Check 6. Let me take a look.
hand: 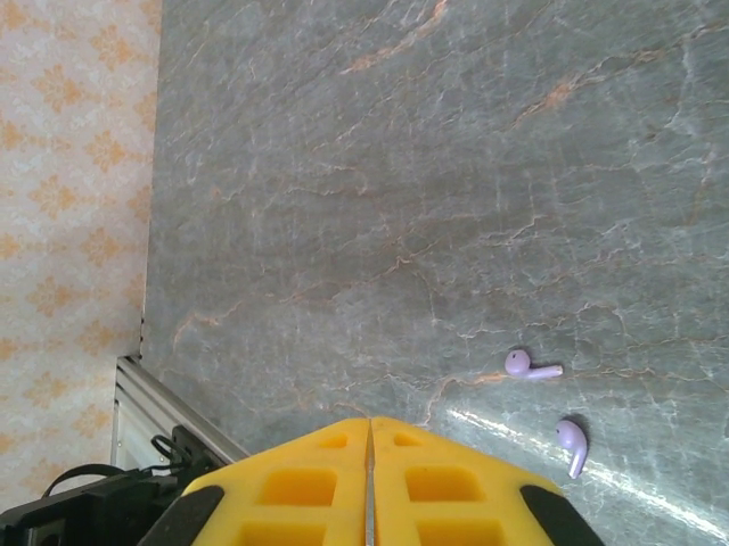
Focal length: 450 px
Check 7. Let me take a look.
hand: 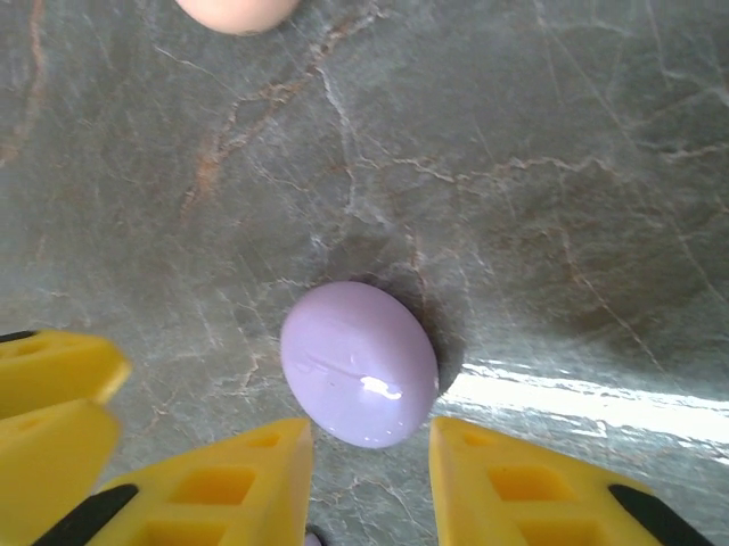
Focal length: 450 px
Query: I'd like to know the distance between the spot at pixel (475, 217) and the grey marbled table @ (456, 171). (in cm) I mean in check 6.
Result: ~3.6 cm
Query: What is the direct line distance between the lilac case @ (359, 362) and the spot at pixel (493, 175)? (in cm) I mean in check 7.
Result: ~5.6 cm
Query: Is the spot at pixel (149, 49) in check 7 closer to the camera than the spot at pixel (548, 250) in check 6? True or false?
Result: true
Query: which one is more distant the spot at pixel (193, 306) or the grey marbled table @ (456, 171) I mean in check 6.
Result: the spot at pixel (193, 306)
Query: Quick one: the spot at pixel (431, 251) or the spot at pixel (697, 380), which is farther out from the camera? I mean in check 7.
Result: the spot at pixel (431, 251)
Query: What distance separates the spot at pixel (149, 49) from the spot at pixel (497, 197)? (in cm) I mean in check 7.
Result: ~13.1 cm
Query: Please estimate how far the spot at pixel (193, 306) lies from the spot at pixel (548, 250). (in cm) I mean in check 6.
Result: ~43.5 cm
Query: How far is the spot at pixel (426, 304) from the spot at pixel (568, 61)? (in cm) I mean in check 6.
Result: ~17.6 cm
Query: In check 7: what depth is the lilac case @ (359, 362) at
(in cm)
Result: ~11.3 cm
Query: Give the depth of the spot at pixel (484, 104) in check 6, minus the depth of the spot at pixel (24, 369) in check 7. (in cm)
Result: 14.5 cm
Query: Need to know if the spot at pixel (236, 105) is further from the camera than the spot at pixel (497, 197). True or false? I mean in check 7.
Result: true
